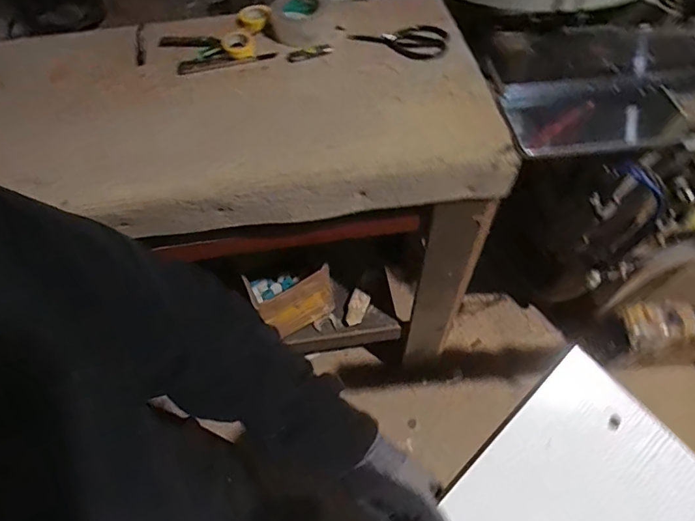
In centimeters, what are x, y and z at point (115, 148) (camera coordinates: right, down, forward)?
(-41.4, -19.9, 82.3)

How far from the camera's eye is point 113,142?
0.82 metres

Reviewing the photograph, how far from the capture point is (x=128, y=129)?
2.737 feet

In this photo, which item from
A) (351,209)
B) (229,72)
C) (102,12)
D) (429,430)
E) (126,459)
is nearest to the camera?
(126,459)

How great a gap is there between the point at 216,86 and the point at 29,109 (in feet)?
1.11

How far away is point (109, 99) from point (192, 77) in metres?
0.16

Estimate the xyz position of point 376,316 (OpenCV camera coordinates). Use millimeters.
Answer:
(77, 147, 1246)

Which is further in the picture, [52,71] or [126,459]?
[52,71]

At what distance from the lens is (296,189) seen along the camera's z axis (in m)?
0.72

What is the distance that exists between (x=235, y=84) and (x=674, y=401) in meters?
1.59

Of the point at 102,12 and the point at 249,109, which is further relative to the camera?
the point at 102,12

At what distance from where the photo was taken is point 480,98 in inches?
30.49

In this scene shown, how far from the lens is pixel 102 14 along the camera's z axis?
2357 millimetres

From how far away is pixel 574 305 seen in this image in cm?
134.8

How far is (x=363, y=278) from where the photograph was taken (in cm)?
131.4

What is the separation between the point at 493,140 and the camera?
733 millimetres

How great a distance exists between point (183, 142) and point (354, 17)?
1.379ft

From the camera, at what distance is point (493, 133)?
0.73 metres

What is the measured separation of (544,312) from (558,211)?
38.3 centimetres

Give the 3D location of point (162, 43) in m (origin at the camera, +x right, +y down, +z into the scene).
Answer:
(-0.359, -0.420, 0.894)

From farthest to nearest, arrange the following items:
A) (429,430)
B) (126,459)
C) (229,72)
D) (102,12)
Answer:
(102,12) → (429,430) → (229,72) → (126,459)

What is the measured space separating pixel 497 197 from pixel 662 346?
336 millimetres

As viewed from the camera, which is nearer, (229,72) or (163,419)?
(163,419)
